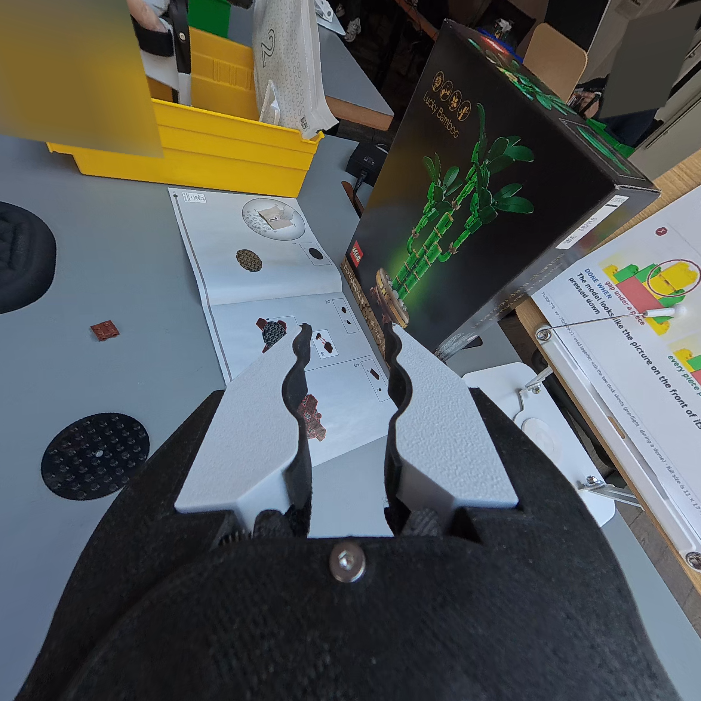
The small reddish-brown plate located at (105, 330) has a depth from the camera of 27 cm.
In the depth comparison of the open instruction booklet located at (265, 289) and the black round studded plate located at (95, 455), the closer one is the black round studded plate.
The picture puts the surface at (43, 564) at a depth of 19 cm.
